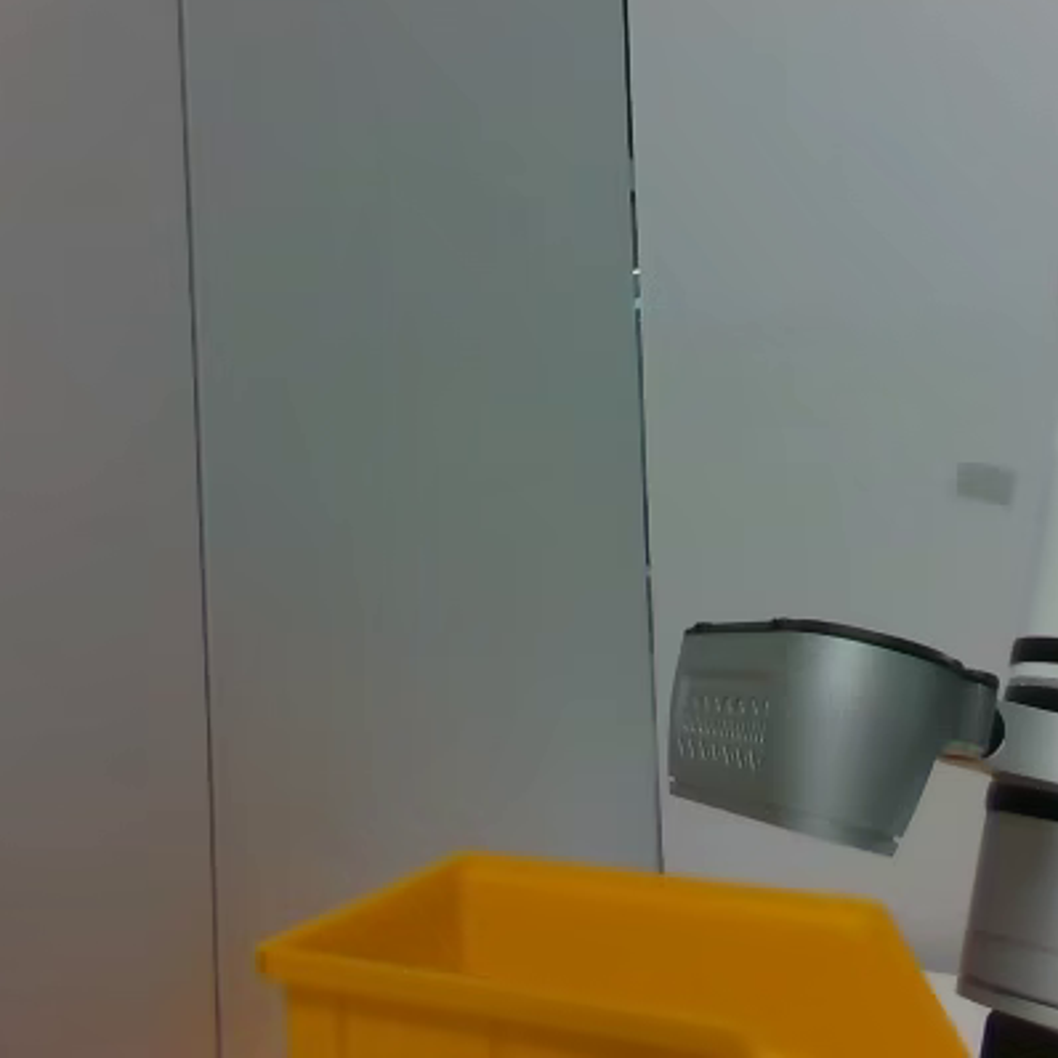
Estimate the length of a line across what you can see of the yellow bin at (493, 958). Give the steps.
True size ~ 23.2 cm
Edge pixels: (261, 955), (910, 955)
Apparent size = 910 - 261 = 649 px
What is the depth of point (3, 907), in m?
0.540
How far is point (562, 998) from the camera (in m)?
0.514
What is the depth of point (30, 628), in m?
0.554
